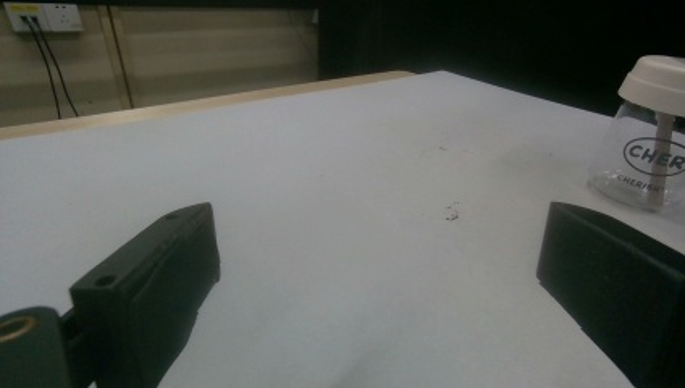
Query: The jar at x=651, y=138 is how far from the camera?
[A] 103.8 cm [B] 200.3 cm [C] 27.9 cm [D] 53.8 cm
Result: C
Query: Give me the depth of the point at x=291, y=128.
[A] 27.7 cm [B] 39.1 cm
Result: B
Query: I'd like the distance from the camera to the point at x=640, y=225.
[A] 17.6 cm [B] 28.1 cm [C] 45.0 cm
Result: B
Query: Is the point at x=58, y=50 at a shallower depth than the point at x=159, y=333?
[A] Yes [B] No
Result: B
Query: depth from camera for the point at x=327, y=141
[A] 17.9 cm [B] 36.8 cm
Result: B
